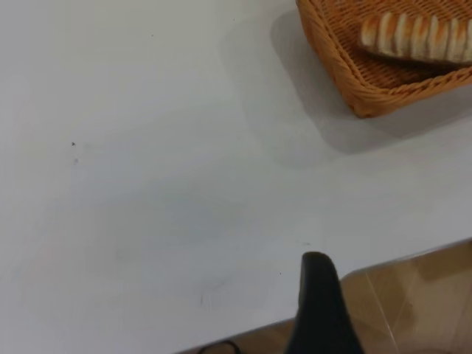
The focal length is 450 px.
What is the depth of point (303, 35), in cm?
53.5
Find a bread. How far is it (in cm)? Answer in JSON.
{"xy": [417, 38], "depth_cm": 44.4}
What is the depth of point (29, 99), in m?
0.497
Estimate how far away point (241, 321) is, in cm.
40.5
